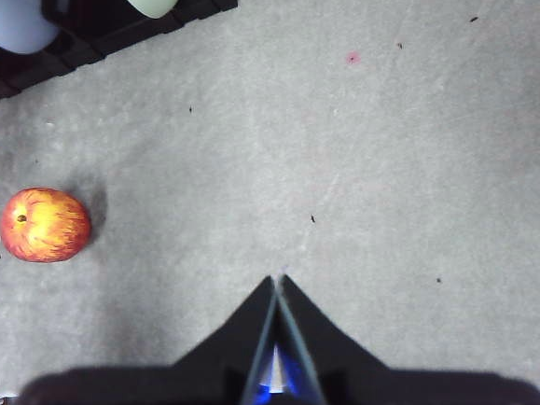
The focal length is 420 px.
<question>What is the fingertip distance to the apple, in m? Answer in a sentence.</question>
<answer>The apple is 0.327 metres away.</answer>
